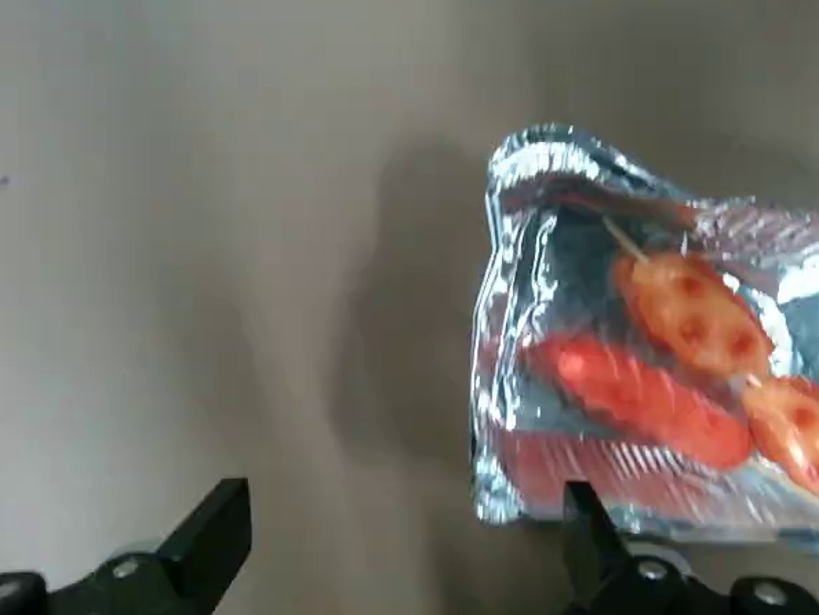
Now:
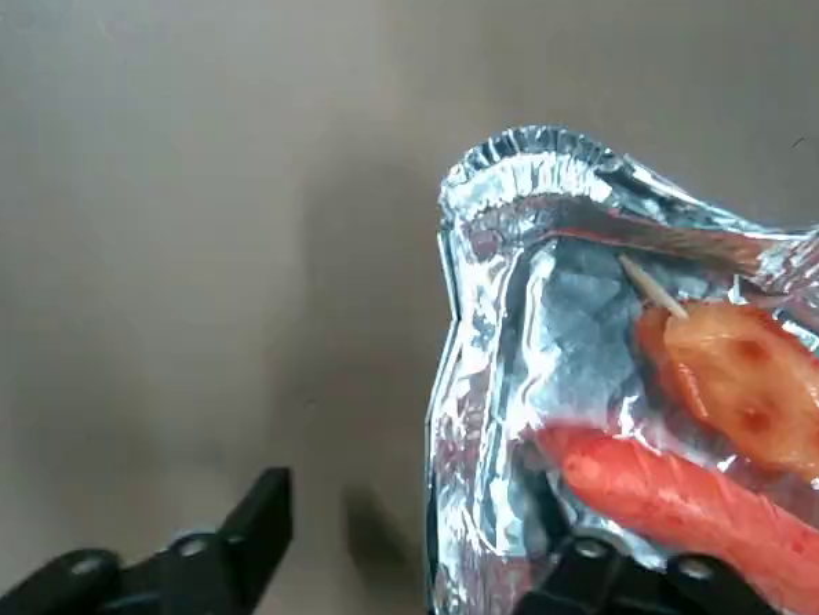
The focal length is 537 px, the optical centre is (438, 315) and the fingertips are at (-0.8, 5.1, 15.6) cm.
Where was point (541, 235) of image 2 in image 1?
[550, 200]
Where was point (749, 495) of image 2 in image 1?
[682, 388]
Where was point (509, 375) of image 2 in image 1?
[521, 299]
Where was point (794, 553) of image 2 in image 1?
[710, 428]
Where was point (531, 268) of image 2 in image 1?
[540, 223]
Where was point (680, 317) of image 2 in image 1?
[643, 262]
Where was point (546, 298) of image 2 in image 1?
[550, 245]
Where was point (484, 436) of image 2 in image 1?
[502, 341]
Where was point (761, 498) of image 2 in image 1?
[691, 390]
